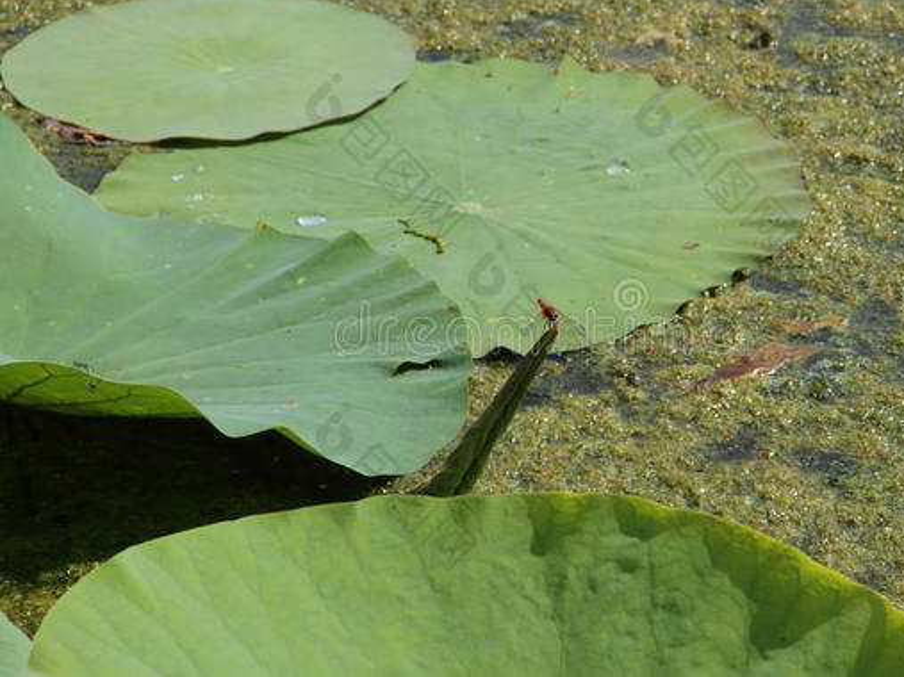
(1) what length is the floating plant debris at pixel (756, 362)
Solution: 0.09 m
